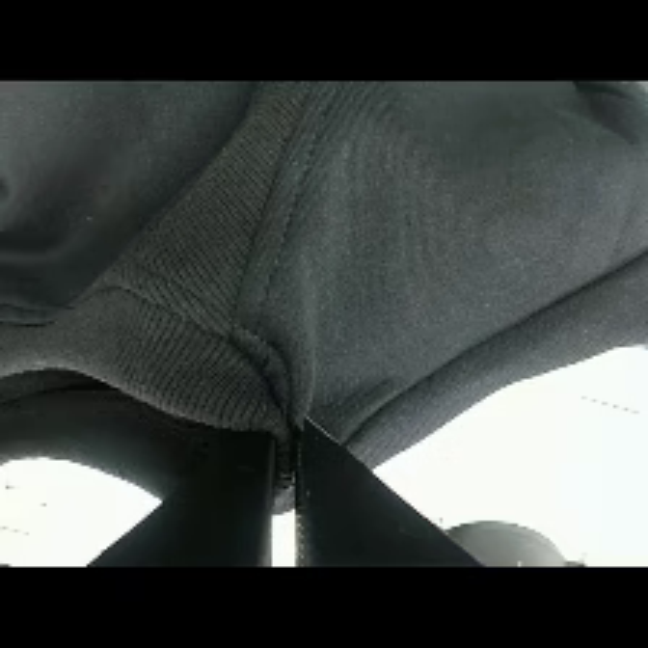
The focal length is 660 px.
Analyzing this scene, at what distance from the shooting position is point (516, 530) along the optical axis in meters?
0.421

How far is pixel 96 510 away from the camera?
44.1cm

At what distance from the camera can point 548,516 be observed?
42.1 centimetres

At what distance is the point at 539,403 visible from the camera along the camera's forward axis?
1.253 ft

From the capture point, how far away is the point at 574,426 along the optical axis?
0.388m

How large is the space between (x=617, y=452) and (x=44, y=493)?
1.175ft

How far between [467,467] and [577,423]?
68 millimetres

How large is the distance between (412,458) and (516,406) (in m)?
0.069

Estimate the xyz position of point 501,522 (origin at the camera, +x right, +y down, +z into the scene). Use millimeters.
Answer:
(141, 105, 426)

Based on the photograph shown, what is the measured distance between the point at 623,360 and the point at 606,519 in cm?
11.7

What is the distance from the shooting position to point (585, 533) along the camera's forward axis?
0.425 metres

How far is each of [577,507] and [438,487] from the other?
87 mm

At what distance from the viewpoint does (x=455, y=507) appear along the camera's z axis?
16.68 inches

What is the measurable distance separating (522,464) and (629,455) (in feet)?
0.198

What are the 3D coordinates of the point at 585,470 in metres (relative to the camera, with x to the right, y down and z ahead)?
(0.184, 0.067, 0.402)

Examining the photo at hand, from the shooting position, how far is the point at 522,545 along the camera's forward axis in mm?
410

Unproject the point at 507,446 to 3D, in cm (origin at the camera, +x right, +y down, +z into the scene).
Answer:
(13.6, 5.3, 39.9)

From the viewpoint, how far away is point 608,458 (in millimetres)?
396
